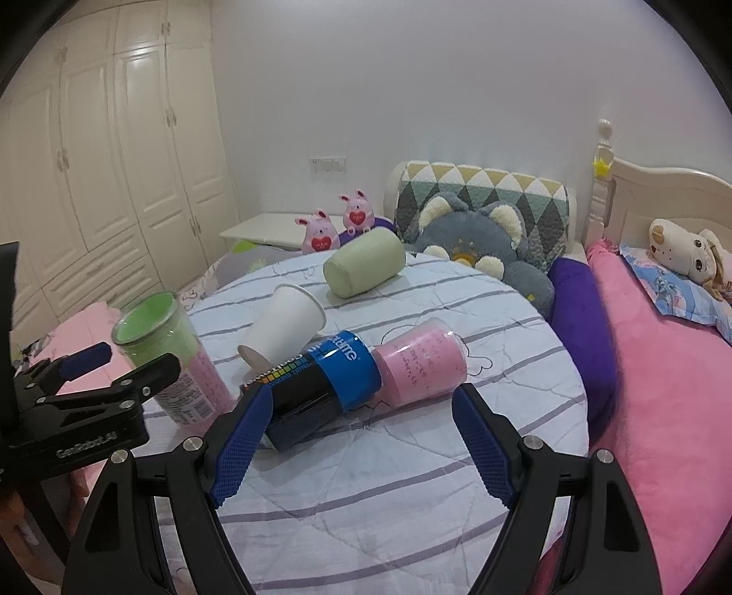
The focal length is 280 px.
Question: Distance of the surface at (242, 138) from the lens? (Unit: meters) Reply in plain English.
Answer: The depth of the surface at (242, 138) is 1.522 meters.

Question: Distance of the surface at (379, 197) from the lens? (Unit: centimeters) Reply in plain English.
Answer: The camera sees the surface at (379, 197) at a depth of 131.5 centimeters.

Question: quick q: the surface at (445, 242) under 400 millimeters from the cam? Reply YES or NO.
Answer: NO.

